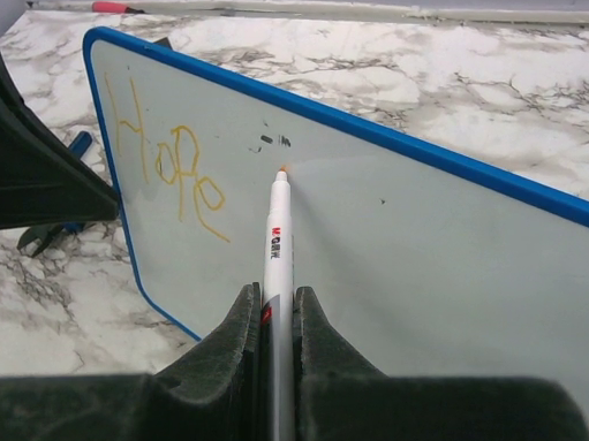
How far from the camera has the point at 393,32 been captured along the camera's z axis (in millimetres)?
519

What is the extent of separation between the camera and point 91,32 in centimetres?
23.5

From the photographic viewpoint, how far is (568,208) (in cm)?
13.0

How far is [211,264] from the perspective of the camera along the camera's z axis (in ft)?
0.890

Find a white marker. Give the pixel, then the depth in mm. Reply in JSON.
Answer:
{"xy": [278, 242], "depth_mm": 154}

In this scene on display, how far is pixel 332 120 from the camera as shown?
167mm

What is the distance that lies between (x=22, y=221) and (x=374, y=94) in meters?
0.341

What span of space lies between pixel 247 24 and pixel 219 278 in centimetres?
41.6

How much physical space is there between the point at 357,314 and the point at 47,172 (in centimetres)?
19.5

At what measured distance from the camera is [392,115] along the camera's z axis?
17.67 inches

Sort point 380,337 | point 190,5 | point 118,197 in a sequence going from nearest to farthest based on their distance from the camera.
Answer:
point 380,337 < point 118,197 < point 190,5

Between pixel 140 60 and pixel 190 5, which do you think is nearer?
pixel 140 60

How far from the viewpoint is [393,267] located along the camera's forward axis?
0.181m

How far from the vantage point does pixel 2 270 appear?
43.2cm

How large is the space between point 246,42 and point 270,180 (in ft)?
1.348

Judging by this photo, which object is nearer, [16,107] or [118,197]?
[16,107]

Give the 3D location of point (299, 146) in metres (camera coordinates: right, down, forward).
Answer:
(0.002, -0.029, 0.183)

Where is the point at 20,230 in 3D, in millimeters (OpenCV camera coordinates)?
(-276, 11, 456)
